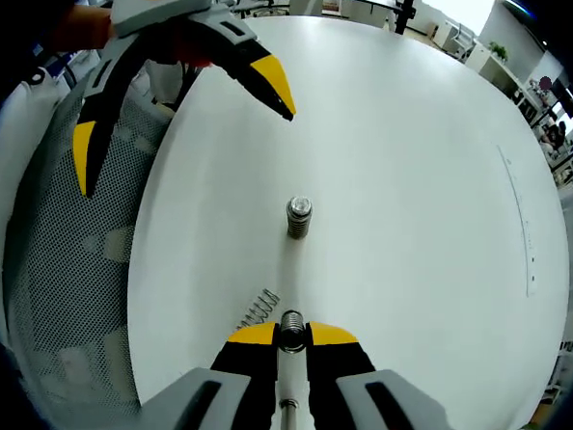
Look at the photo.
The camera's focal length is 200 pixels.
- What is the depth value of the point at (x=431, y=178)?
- 19.1 cm
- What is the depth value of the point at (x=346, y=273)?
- 16.1 cm
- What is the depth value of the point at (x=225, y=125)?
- 21.9 cm
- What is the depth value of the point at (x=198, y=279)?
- 16.2 cm
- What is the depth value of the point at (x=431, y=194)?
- 18.4 cm
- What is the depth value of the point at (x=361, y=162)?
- 19.7 cm
